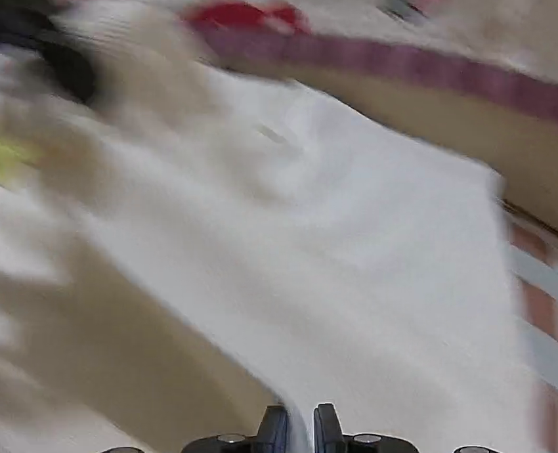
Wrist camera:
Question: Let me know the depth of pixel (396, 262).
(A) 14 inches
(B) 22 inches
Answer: (A) 14 inches

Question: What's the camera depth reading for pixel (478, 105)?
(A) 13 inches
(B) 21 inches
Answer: (B) 21 inches

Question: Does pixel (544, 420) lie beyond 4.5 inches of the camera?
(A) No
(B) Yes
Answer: (B) Yes

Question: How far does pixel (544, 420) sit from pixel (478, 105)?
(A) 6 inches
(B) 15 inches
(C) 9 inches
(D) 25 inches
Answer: (B) 15 inches

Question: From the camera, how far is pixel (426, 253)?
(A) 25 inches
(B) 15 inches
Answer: (B) 15 inches

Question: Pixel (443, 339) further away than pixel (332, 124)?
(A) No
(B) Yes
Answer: (A) No

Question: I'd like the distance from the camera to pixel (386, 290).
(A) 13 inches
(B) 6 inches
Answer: (A) 13 inches

